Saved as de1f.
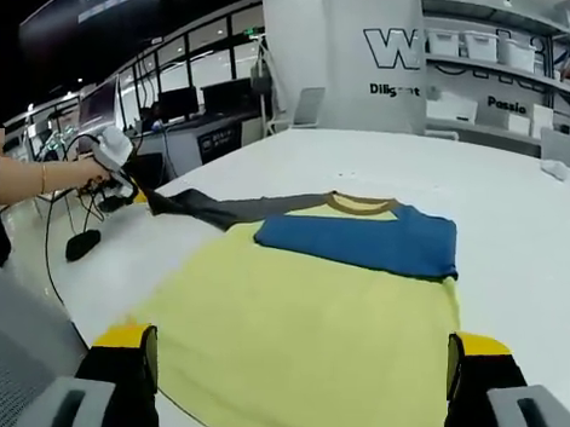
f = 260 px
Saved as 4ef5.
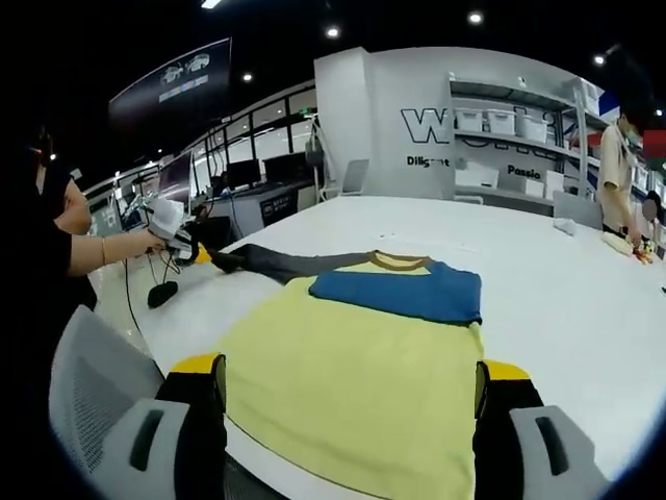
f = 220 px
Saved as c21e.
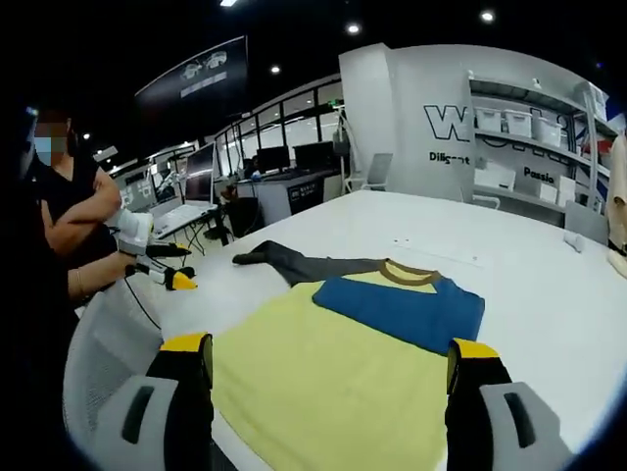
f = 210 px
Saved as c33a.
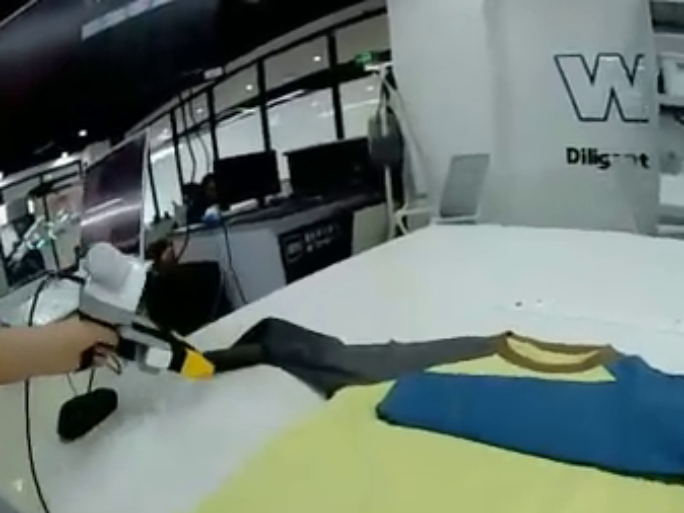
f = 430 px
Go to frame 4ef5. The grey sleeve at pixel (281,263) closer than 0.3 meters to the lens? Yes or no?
No.
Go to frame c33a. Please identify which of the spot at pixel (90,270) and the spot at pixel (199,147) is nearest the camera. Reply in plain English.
The spot at pixel (90,270) is closer to the camera.
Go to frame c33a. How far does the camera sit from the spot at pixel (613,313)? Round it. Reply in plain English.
Roughly 0.5 meters from the viewpoint.
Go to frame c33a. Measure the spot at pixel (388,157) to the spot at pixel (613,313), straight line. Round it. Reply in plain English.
2.3 meters
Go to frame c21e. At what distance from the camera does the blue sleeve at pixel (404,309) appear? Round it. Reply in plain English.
Approximately 0.3 meters.
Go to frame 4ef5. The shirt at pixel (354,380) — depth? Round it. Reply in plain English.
It's 0.2 meters away.
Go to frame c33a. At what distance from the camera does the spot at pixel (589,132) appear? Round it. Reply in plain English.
Depth: 2.3 meters.
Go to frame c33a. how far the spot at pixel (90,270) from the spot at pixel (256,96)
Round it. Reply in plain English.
About 4.5 meters, straight-line.
